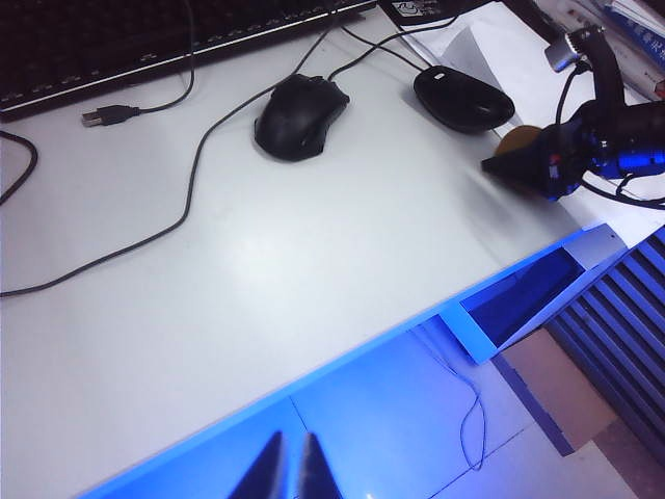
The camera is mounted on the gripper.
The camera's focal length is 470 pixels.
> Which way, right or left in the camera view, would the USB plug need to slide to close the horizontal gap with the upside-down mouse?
Right.
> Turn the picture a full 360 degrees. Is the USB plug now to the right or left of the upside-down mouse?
Left.
